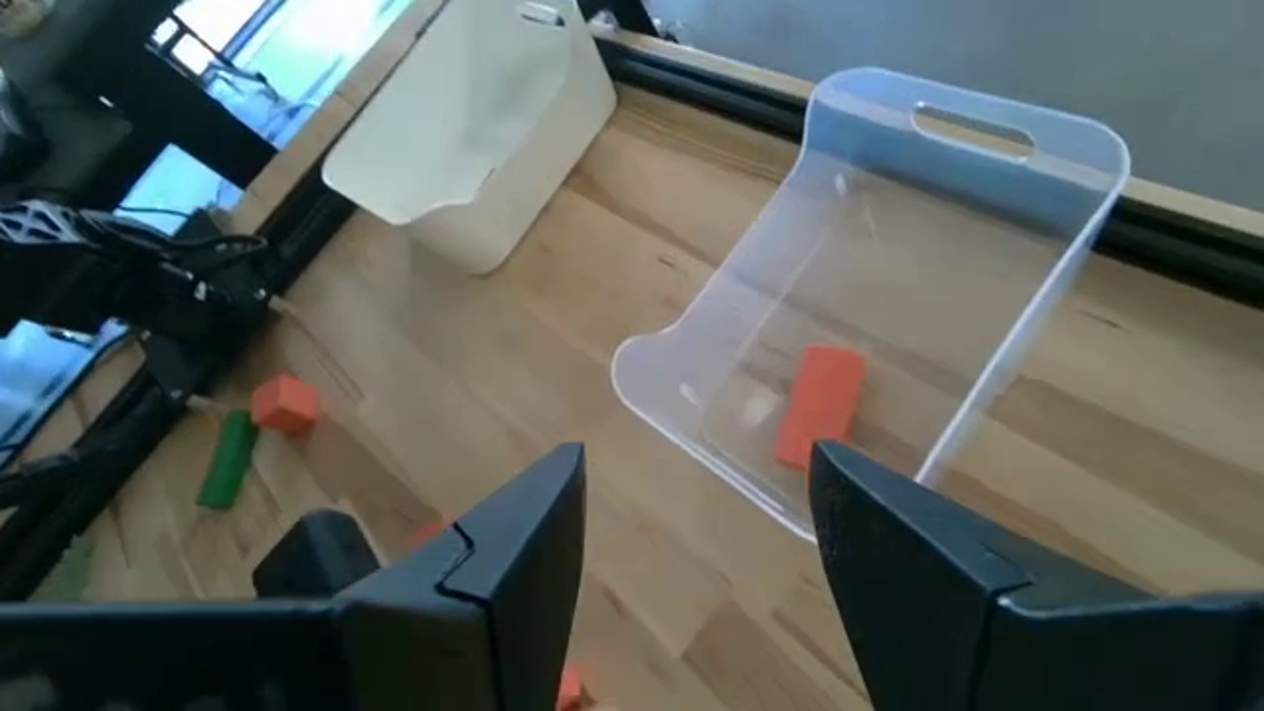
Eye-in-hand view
Give me the width of the red block at column 283, row 401, please. Roughly is fine.
Answer:
The red block at column 283, row 401: about 47 mm.
How far does the camera sit from the green block at column 239, row 433? Roughly is fine.
Answer:
It's about 504 mm away.
How far from the red block at column 283, row 401 is the green block at column 239, row 433? Roughly is fine.
Answer:
Around 69 mm, point to point.
